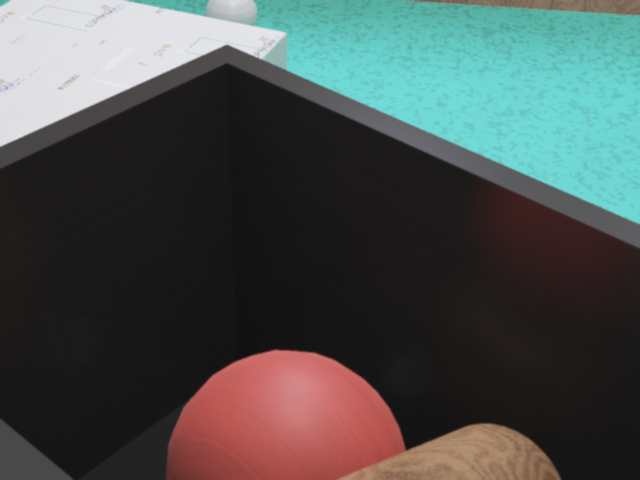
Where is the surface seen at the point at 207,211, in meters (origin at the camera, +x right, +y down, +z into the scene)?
(-0.049, -0.012, 0.447)

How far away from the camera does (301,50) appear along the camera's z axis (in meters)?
0.81

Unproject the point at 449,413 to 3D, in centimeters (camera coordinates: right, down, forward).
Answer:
(5.3, 7.1, 42.1)

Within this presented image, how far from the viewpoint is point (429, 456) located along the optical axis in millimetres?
282

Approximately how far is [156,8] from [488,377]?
43.0 cm

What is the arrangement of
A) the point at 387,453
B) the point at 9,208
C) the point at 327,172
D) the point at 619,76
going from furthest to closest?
1. the point at 619,76
2. the point at 327,172
3. the point at 9,208
4. the point at 387,453

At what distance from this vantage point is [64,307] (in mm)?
403

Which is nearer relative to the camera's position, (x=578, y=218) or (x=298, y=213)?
(x=578, y=218)

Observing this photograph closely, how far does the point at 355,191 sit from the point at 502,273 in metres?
0.07

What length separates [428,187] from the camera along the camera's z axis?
37.2 cm

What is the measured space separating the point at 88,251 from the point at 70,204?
0.083 ft

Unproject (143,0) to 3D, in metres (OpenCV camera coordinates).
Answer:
(-0.149, -0.202, 0.873)

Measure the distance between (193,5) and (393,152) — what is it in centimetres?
53.5

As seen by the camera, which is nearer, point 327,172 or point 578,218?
point 578,218

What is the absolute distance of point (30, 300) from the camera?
387mm

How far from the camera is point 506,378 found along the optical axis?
1.278 ft

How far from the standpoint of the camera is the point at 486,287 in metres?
0.38

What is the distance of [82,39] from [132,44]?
0.112 feet

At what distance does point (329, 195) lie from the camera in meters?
0.41

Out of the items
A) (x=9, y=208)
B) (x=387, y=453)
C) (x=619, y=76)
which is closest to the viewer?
(x=387, y=453)

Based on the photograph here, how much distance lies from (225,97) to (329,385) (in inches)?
6.04

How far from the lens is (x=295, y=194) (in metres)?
0.42
